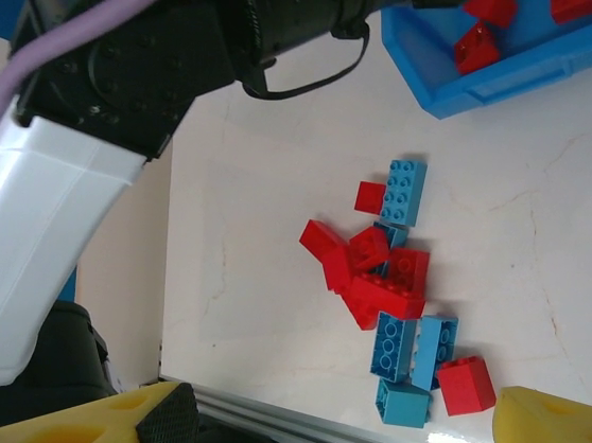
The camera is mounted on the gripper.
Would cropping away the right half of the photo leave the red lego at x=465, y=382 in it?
no
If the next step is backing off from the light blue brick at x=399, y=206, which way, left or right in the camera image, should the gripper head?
left
